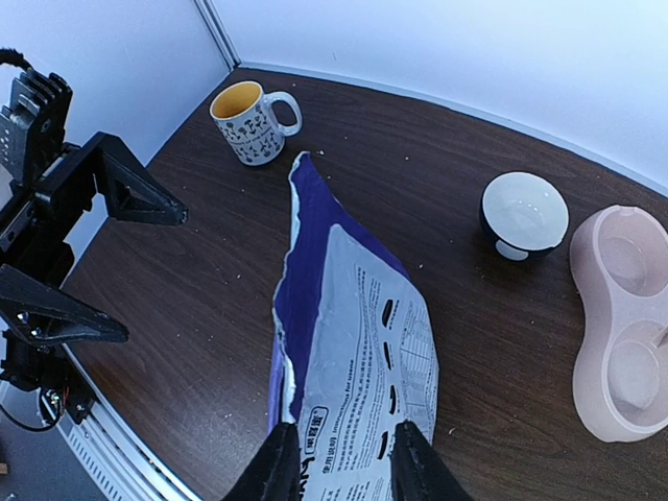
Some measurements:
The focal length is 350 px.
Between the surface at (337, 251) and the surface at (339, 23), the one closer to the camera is the surface at (337, 251).
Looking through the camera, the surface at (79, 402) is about 43.2 centimetres away.
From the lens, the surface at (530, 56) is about 41.6 centimetres away.
